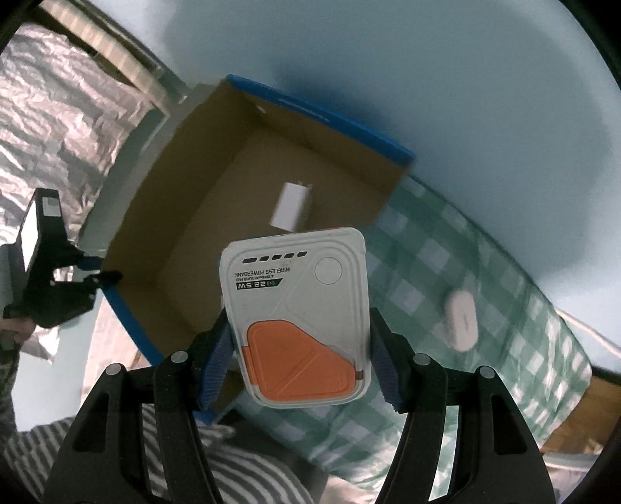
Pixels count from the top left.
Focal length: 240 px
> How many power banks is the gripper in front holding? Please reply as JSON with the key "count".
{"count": 1}
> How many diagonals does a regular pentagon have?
Five
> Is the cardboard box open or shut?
Open
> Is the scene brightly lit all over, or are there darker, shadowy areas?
There are darker, shadowy areas
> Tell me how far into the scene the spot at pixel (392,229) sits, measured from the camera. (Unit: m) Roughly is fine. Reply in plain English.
The range from the camera to the spot at pixel (392,229) is 0.26 m.
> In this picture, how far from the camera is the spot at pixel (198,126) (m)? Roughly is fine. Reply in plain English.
Looking through the camera, the spot at pixel (198,126) is about 0.23 m away.
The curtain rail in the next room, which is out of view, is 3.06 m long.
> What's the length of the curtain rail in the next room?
3.06 m
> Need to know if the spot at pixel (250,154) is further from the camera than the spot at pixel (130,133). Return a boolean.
false
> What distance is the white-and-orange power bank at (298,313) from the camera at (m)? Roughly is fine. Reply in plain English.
In camera coordinates, the white-and-orange power bank at (298,313) has a depth of 0.10 m.
